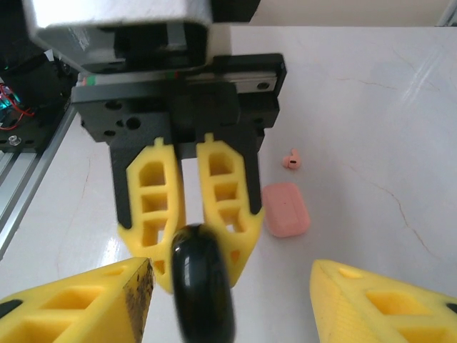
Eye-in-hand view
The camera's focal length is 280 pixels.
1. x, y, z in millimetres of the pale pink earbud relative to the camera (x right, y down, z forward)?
(77, -12, 332)
